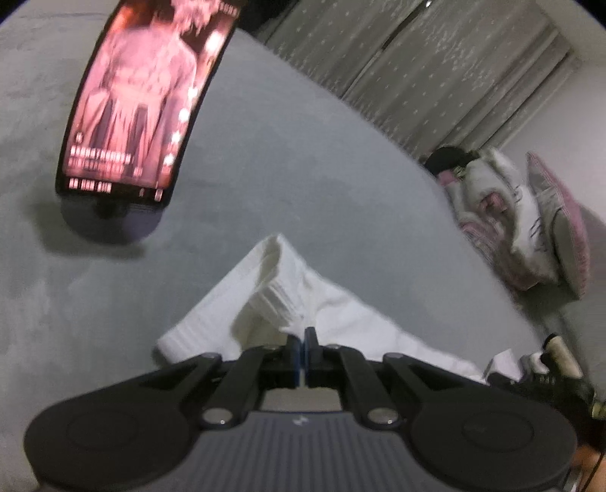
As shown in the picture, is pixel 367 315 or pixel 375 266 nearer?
pixel 367 315

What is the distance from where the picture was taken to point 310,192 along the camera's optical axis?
0.356 meters

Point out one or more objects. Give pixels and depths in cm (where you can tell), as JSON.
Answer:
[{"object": "white garment", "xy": [287, 302]}, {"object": "phone", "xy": [148, 98], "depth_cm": 11.8}]

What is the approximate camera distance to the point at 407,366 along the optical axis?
0.276 feet

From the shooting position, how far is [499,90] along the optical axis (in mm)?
1586

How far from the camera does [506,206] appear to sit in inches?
34.29

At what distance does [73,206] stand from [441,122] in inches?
99.40

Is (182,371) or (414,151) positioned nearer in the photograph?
(182,371)

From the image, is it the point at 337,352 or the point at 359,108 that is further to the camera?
the point at 359,108

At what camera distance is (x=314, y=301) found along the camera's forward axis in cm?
22.4

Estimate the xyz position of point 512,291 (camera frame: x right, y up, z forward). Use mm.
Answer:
(863, -105, 915)

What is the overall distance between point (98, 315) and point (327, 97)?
3.930 ft

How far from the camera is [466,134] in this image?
75.45 inches

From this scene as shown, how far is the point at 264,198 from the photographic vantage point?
28.7 cm

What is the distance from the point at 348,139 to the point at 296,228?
0.536 meters

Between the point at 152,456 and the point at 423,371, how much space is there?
0.265ft

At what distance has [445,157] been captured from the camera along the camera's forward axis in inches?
66.14

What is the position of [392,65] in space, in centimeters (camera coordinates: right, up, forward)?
(73.3, 161.4, 175.7)
